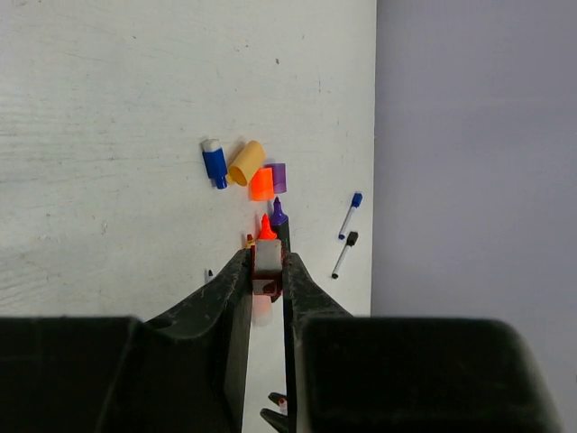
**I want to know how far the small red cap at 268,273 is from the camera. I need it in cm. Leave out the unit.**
12.5

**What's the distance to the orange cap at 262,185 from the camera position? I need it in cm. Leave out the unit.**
34.4

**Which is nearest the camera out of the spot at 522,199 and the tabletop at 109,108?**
tabletop at 109,108

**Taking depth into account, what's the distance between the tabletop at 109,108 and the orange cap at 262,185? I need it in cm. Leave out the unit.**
16.2

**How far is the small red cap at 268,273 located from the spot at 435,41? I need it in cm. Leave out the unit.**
71.3

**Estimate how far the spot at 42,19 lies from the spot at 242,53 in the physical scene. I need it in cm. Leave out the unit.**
17.4

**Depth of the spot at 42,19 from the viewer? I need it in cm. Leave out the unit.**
17.5

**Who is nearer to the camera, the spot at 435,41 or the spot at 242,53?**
spot at 242,53

